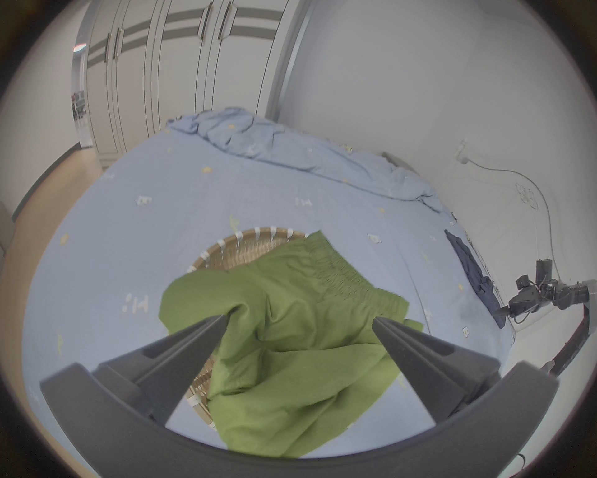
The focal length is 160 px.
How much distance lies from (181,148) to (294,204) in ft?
1.587

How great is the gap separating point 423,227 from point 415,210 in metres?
0.138

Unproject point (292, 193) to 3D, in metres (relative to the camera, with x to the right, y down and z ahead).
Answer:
(-0.019, -0.133, 0.454)

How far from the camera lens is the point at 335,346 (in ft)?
0.504

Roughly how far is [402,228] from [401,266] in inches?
7.90

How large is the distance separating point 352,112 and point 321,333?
5.615 ft

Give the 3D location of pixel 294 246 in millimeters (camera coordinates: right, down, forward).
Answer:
(-6, 10, 234)

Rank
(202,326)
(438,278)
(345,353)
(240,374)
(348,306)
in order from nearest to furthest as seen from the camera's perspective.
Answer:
(202,326), (240,374), (345,353), (348,306), (438,278)

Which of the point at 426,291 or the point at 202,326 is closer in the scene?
the point at 202,326

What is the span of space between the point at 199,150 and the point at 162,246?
16.27 inches

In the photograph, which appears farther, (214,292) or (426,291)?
(426,291)

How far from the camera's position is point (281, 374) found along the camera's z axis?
0.374 feet

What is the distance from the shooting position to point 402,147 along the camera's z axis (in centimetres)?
145.5

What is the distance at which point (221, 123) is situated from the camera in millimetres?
533

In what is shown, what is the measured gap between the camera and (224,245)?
0.199 meters

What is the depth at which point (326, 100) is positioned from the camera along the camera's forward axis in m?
1.128

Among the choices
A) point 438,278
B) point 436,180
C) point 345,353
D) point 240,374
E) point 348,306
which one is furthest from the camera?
point 436,180

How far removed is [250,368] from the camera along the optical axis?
0.117m

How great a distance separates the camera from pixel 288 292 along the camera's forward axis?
7.30 inches

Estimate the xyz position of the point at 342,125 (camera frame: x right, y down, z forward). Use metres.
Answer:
(0.418, -1.083, 1.312)

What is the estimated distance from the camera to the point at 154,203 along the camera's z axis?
0.289 meters

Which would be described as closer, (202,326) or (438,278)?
(202,326)

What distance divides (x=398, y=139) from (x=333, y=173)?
4.814ft
